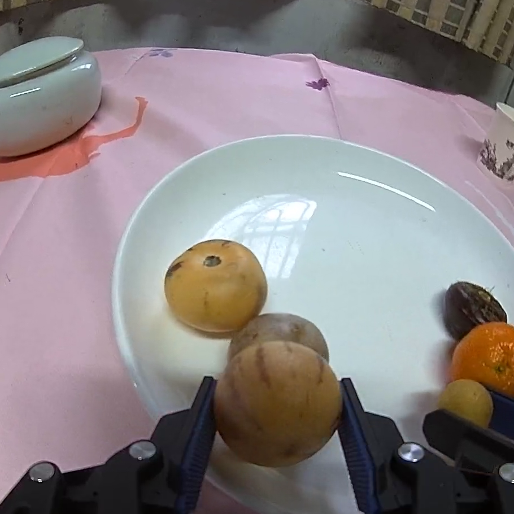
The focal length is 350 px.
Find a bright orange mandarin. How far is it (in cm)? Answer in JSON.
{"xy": [493, 356], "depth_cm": 14.0}
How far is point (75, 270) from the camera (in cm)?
17.3
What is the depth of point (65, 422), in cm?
12.9
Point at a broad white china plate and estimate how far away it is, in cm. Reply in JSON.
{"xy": [358, 240], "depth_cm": 22.3}
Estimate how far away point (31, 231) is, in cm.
18.2
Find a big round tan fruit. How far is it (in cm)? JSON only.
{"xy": [277, 399], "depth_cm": 9.6}
